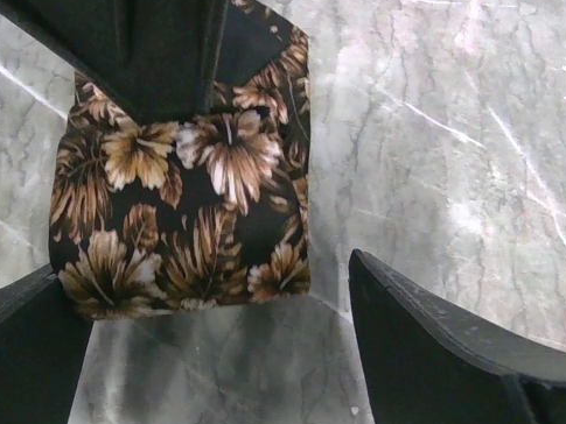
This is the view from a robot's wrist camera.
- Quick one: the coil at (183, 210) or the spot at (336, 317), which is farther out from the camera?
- Probably the spot at (336, 317).
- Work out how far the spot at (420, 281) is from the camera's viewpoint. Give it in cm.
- It's 17.3 centimeters away.
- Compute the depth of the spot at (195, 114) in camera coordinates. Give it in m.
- That's 0.131 meters.
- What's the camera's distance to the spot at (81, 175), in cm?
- I'd estimate 11.5 centimeters.
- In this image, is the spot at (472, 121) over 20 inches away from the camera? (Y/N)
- N
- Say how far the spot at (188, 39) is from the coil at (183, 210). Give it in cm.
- Straight line: 3.9 centimeters.
